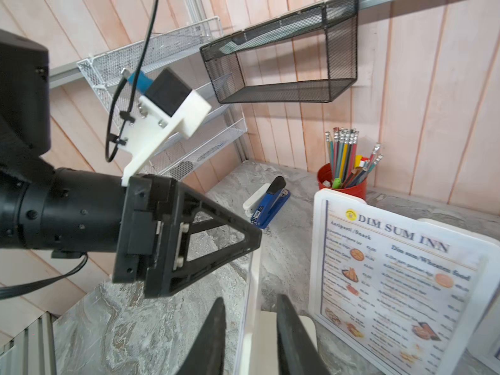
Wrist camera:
Input: Is a small leftward camera yaw a good way to centre the floppy SPECIAL MENU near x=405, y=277?
Output: no
Input: Should someone behind the camera, looking the same way, grab the floppy SPECIAL MENU with their right or left hand to avoid reaching across their body?
Output: right
